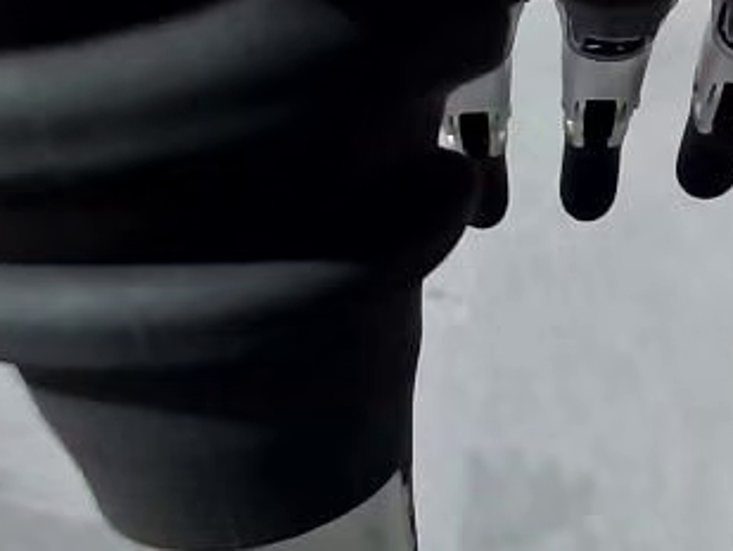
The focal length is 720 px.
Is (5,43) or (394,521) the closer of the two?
(5,43)

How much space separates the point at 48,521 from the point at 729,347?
1.642ft

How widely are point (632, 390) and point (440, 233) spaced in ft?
1.532

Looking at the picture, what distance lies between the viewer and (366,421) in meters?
0.062

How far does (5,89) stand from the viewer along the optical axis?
4.9 centimetres

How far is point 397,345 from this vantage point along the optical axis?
0.063 metres

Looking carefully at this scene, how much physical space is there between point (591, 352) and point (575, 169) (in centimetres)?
31.8

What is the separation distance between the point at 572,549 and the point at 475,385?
0.492 ft

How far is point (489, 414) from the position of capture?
411 millimetres

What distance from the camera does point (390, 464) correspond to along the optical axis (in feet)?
0.217

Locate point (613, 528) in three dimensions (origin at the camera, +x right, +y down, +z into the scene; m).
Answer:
(0.174, 0.179, 0.476)

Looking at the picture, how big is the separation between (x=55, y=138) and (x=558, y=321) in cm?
41.9

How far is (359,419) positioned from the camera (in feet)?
0.203

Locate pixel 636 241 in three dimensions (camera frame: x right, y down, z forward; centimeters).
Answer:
(18.9, -2.5, 48.5)

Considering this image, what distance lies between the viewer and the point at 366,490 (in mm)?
65

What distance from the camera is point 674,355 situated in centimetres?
51.3

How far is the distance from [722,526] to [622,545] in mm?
140

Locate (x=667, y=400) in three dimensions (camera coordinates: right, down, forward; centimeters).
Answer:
(22.7, 9.3, 51.0)

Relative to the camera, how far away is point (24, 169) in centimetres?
5.1
